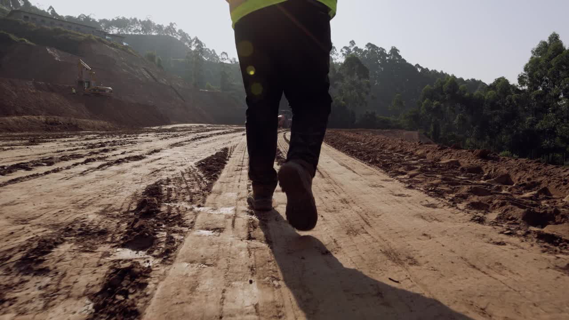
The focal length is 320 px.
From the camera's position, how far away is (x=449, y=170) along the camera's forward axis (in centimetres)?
374

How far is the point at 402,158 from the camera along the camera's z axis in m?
5.15

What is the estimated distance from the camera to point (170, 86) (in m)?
44.6

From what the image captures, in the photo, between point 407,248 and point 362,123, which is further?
point 362,123

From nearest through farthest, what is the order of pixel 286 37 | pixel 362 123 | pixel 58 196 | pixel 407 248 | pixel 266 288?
pixel 266 288
pixel 407 248
pixel 286 37
pixel 58 196
pixel 362 123

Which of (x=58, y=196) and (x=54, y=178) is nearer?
(x=58, y=196)

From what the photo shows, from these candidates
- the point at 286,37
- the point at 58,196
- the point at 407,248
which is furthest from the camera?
the point at 58,196

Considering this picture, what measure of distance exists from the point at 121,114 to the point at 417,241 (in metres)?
24.1

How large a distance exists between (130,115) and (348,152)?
2132 centimetres

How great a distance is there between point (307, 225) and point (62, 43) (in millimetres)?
51039

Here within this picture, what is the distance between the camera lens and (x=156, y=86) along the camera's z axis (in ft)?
131

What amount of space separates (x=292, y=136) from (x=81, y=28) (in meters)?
93.1

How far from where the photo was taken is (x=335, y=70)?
68000 millimetres

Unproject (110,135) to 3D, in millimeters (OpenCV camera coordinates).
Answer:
(-5022, -712, 9102)

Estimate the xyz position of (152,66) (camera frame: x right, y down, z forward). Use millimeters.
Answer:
(-20174, -14255, 48281)

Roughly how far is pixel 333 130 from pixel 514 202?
1927cm

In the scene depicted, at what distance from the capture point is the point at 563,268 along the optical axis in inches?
49.8

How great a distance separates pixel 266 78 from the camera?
1843 millimetres

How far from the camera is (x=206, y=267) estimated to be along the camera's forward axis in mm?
1234

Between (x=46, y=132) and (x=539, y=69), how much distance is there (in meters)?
44.2

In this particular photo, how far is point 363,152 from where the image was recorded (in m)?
6.07

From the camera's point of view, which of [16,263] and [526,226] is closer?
[16,263]

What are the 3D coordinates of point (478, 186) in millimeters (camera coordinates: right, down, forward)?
(1690, 226, 2740)
